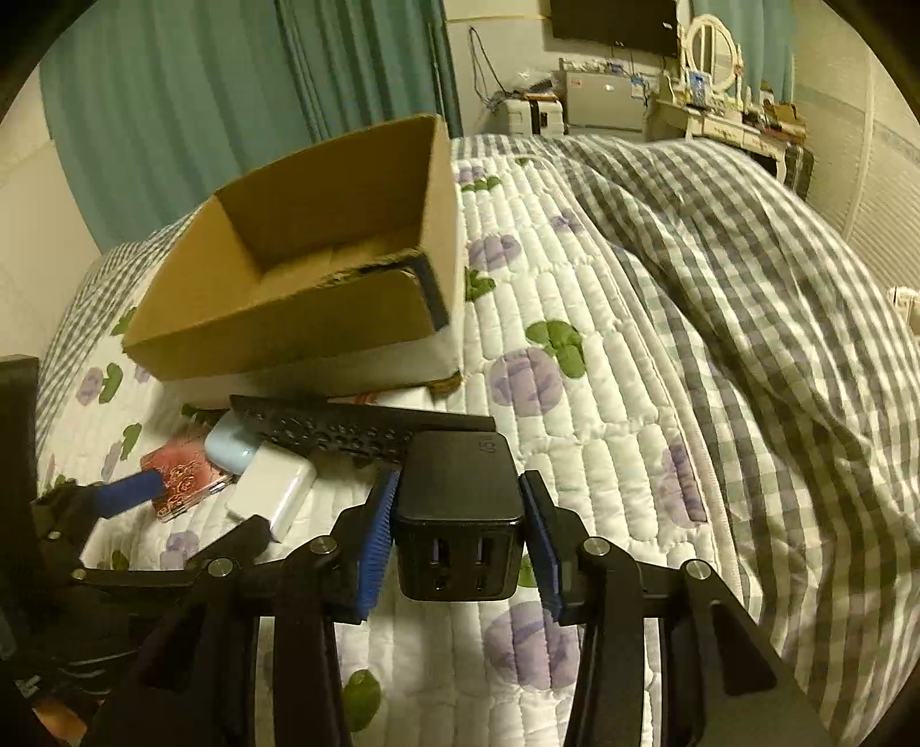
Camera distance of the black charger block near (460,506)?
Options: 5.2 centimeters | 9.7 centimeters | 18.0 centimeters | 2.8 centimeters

9.7 centimeters

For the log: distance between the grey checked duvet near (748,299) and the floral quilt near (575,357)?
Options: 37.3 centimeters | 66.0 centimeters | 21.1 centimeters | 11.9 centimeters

11.9 centimeters

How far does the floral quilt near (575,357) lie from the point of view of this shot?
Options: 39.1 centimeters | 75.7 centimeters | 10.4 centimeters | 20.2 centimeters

20.2 centimeters

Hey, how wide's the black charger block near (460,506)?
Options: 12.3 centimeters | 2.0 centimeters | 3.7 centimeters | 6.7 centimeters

3.7 centimeters

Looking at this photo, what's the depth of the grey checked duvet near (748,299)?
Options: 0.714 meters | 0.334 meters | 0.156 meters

0.156 meters

